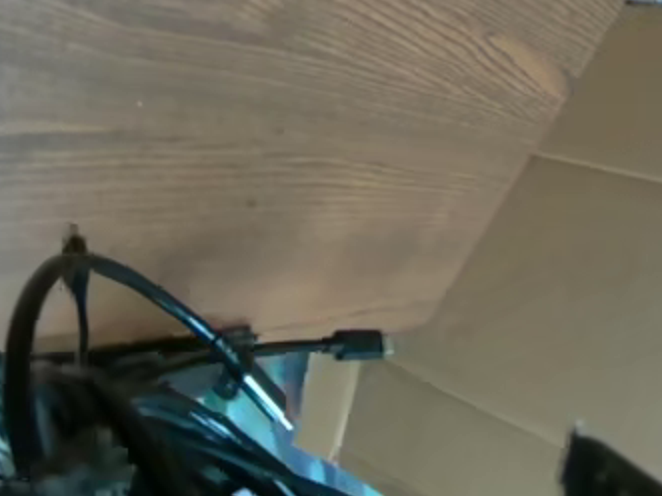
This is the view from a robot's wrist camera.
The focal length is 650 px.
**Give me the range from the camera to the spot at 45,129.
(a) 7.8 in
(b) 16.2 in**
(b) 16.2 in

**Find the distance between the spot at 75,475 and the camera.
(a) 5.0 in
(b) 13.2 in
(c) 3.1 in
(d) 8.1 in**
(c) 3.1 in

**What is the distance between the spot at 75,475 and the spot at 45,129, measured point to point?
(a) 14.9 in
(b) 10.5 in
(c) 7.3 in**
(a) 14.9 in

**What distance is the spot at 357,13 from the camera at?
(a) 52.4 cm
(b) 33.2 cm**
(a) 52.4 cm

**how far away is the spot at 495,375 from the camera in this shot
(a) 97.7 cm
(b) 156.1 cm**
(a) 97.7 cm

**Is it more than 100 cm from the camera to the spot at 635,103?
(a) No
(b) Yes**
(a) No

